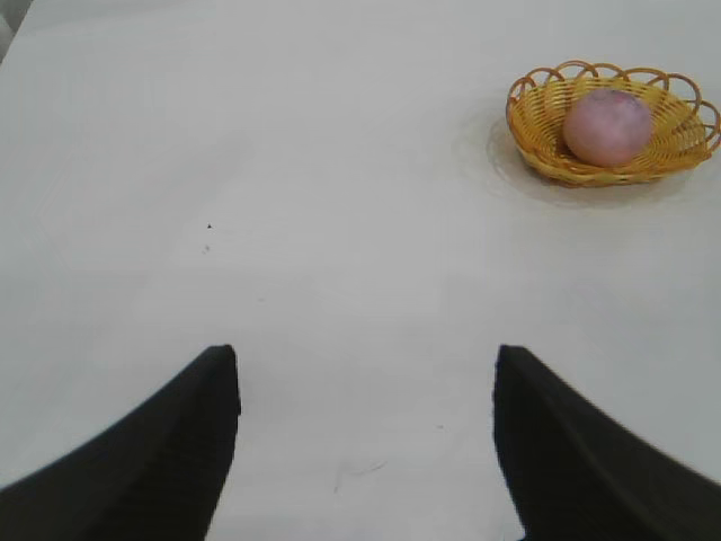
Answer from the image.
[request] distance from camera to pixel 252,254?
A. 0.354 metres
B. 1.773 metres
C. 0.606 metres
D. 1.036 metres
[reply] A
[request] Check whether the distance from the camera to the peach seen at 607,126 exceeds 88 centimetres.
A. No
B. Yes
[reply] A
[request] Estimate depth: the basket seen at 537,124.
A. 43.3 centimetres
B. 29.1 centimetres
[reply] A
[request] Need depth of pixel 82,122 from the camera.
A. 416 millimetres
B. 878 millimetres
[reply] A
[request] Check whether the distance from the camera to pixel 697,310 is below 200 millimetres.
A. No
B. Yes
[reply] A
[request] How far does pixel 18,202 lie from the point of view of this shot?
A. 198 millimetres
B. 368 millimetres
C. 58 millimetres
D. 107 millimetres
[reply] B
